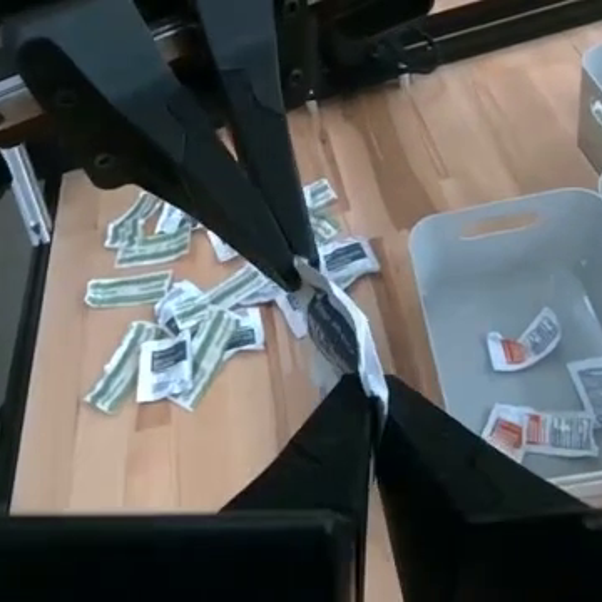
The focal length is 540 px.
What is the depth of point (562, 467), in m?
0.348
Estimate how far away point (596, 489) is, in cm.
31.5
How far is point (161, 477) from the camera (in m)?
0.404
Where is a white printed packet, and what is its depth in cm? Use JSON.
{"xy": [164, 378], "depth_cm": 44.7}
